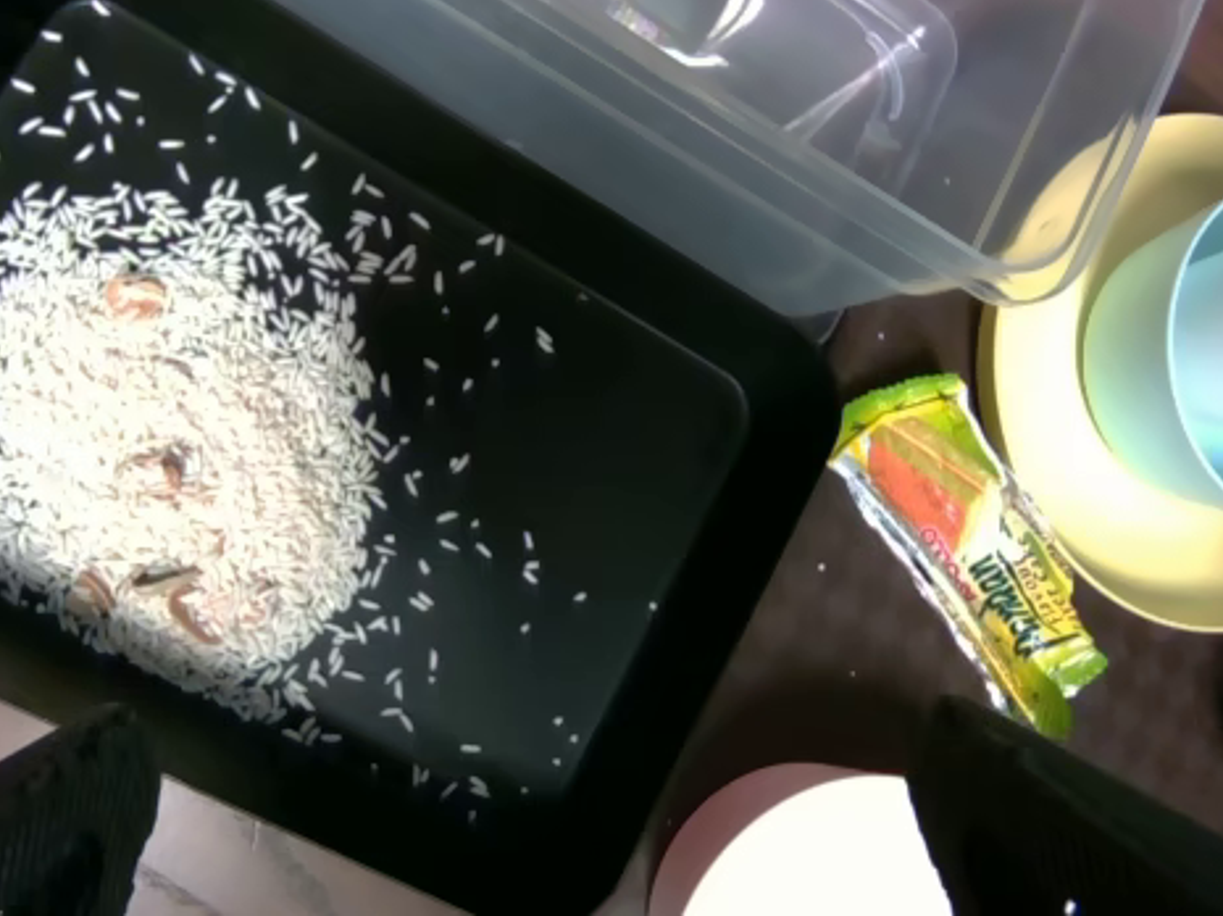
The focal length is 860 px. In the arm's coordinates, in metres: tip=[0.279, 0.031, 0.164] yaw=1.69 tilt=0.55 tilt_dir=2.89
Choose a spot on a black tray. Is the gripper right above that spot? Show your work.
Black tray: at (650, 438)
Going straight down, the gripper lands at: (396, 579)
Error right in the picture ≈ 0.082 m
Error up in the picture ≈ 0.046 m
Picture right, in the arm's axes = (cos(yaw), sin(yaw)) = (cos(1.69), sin(1.69)) = (-0.119, 0.993)
Picture up, in the arm's axes = (-sin(yaw), cos(yaw)) = (-0.993, -0.119)
Move = error right × picture right + error up × picture up = 0.082 × (-0.119, 0.993) + 0.046 × (-0.993, -0.119) = (-0.055, 0.076) m
New position = tip + move = (0.279, 0.031) + (-0.055, 0.076) = (0.224, 0.107) m
Distance to move = √((-0.055)² + 0.076²) = 0.094 m
Lined up (within 0.02 m)? 0.094 ≥ 0.02, so no
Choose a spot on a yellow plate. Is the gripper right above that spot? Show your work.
Yellow plate: at (1192, 564)
Going straight down, the gripper lands at: (396, 579)
Error right in the picture ≈ 0.295 m
Error up in the picture ≈ 0.004 m
Picture right, in the arm's axes = (cos(yaw), sin(yaw)) = (cos(1.69), sin(1.69)) = (-0.119, 0.993)
Picture up, in the arm's axes = (-sin(yaw), cos(yaw)) = (-0.993, -0.119)
Move = error right × picture right + error up × picture up = 0.295 × (-0.119, 0.993) + 0.004 × (-0.993, -0.119) = (-0.039, 0.292) m
New position = tip + move = (0.279, 0.031) + (-0.039, 0.292) = (0.240, 0.323) m
Distance to move = √((-0.039)² + 0.292²) = 0.295 m
Lined up (within 0.02 m)? 0.295 ≥ 0.02, so no
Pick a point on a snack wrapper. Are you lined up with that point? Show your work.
Snack wrapper: at (942, 498)
Going straight down, the gripper lands at: (396, 579)
Error right in the picture ≈ 0.187 m
Error up in the picture ≈ 0.027 m
Picture right, in the arm's axes = (cos(yaw), sin(yaw)) = (cos(1.69), sin(1.69)) = (-0.119, 0.993)
Picture up, in the arm's axes = (-sin(yaw), cos(yaw)) = (-0.993, -0.119)
Move = error right × picture right + error up × picture up = 0.187 × (-0.119, 0.993) + 0.027 × (-0.993, -0.119) = (-0.049, 0.182) m
New position = tip + move = (0.279, 0.031) + (-0.049, 0.182) = (0.230, 0.213) m
Distance to move = √((-0.049)² + 0.182²) = 0.188 m
Lined up (within 0.02 m)? 0.188 ≥ 0.02, so no
